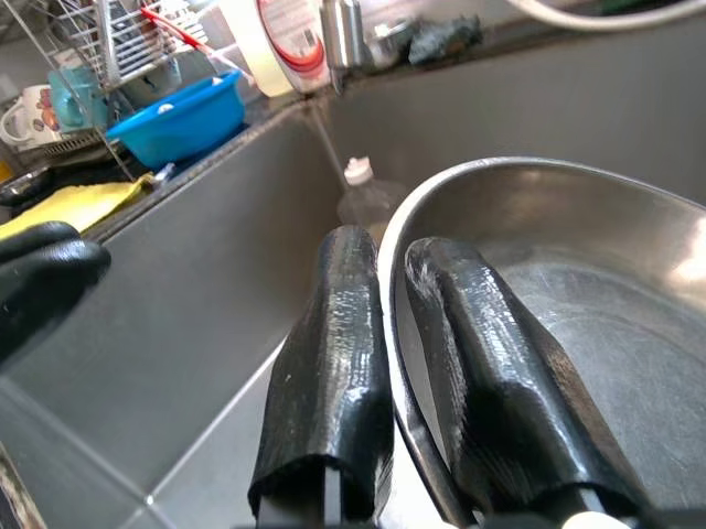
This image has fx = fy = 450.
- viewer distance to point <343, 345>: 6cm
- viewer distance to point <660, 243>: 18cm
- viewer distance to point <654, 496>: 11cm
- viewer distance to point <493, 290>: 7cm
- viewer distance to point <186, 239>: 42cm
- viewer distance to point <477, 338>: 6cm
